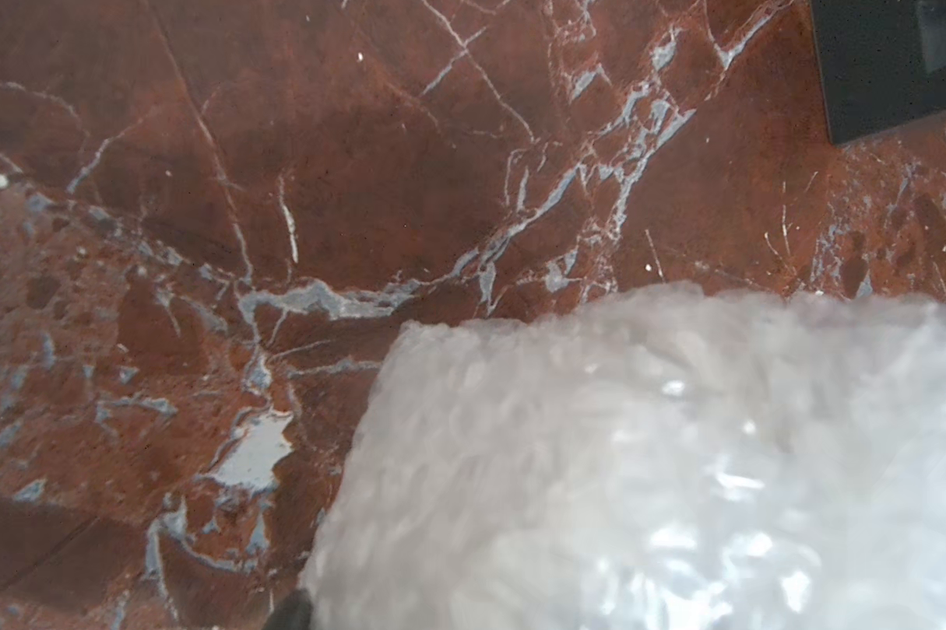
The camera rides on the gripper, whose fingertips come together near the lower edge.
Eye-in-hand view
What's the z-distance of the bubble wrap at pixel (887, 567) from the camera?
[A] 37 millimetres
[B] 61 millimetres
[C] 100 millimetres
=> [B] 61 millimetres
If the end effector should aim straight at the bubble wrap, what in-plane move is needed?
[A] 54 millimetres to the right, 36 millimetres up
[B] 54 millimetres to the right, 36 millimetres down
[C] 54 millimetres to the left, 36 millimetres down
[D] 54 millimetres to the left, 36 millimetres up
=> [A] 54 millimetres to the right, 36 millimetres up
